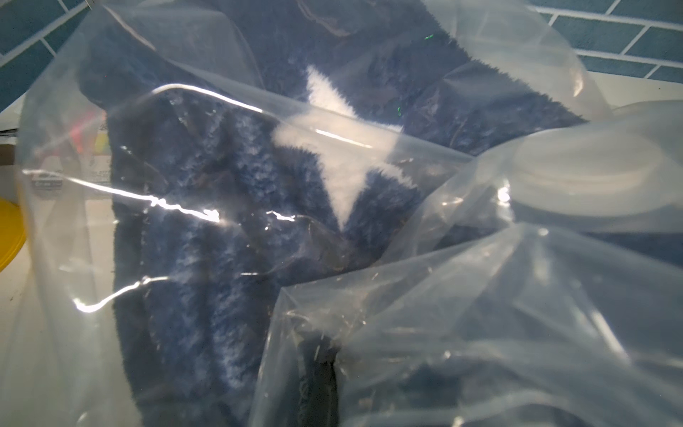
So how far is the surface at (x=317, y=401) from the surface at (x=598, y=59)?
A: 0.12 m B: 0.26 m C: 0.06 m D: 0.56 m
D
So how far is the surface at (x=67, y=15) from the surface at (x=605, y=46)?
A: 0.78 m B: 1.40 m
A
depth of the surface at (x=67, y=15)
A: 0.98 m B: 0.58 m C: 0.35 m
C
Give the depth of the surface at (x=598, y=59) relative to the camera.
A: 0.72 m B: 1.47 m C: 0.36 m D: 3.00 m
C
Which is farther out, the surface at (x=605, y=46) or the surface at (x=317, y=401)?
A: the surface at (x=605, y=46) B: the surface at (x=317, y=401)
A
